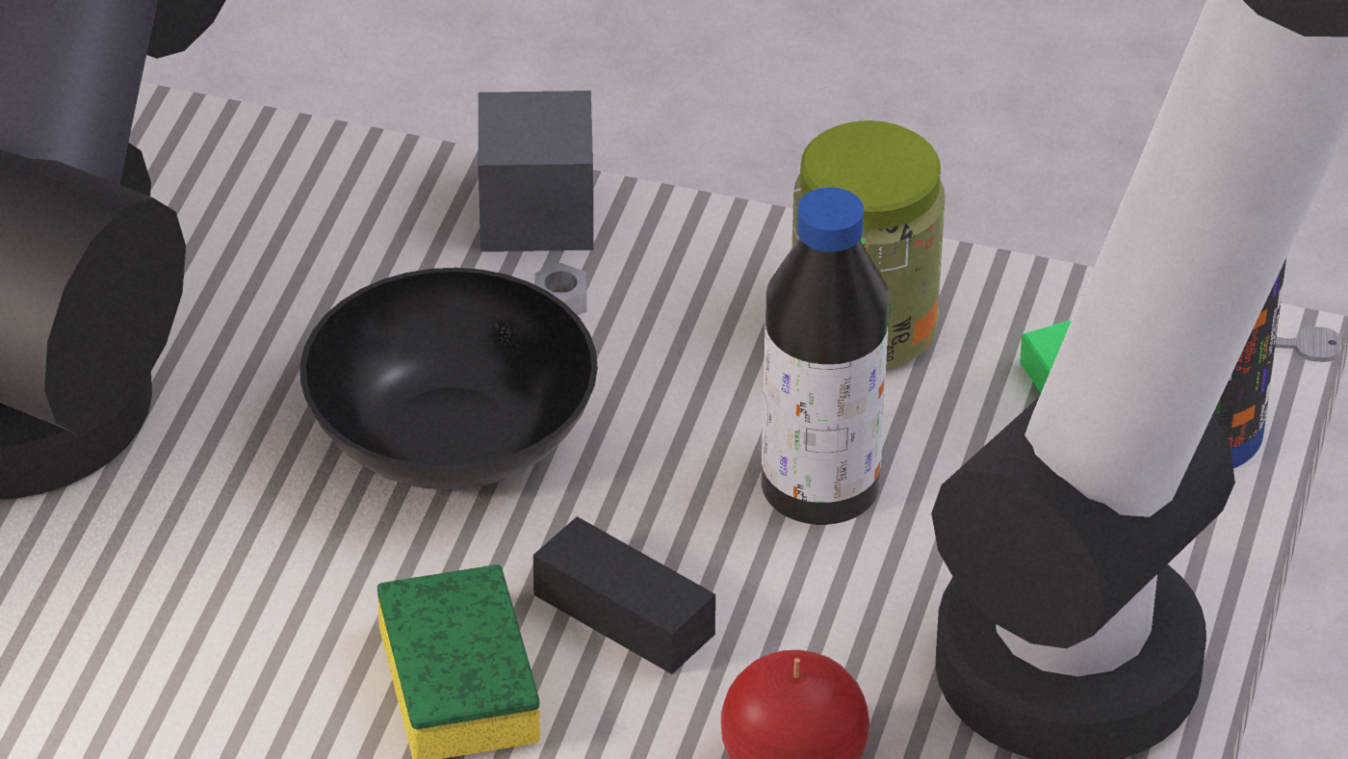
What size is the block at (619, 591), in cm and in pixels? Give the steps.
True size ≈ 8.9 cm
Opposite edges: (541, 547), (707, 642)
Apparent size = √((707 - 541)² + (642 - 547)²) = 191 px
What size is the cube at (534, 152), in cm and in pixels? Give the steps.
True size ≈ 8.0 cm
Opposite edges: (534, 92), (536, 251)
Apparent size = √((536 - 534)² + (251 - 92)²) = 159 px
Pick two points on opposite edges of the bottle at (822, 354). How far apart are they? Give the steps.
True size ≈ 5.6 cm
Opposite edges: (765, 353), (886, 357)
Apparent size = √((886 - 765)² + (357 - 353)²) = 121 px
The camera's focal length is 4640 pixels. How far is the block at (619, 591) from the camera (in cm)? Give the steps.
Distance = focal length × true size / apparent size = 4640 × 8.9 / 191 = 216.2 cm
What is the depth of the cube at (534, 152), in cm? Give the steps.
Distance = focal length × true size / apparent size = 4640 × 8.0 / 159 = 233.5 cm
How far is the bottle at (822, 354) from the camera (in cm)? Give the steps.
Distance = focal length × true size / apparent size = 4640 × 5.6 / 121 = 214.7 cm
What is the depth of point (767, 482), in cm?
221.2
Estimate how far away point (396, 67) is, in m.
3.69
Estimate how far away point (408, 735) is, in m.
2.10
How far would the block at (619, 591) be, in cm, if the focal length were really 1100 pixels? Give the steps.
Distance = focal length × true size / apparent size = 1100 × 8.9 / 191 = 51.3 cm
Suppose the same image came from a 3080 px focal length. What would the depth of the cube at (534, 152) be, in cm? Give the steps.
Distance = focal length × true size / apparent size = 3080 × 8.0 / 159 = 155.0 cm
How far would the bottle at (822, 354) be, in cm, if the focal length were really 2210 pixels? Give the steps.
Distance = focal length × true size / apparent size = 2210 × 5.6 / 121 = 102.3 cm
